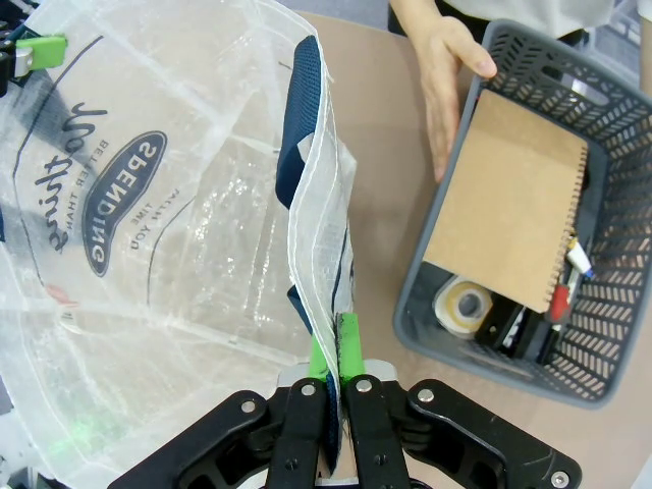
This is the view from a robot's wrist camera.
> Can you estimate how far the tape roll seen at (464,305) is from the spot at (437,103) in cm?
21.2
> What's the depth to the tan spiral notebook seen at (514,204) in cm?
30.6
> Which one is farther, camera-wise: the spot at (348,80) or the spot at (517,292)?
spot at (348,80)
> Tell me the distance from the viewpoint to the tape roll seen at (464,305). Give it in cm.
38.0
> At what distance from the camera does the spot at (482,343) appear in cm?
35.8
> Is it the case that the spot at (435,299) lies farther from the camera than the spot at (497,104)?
yes
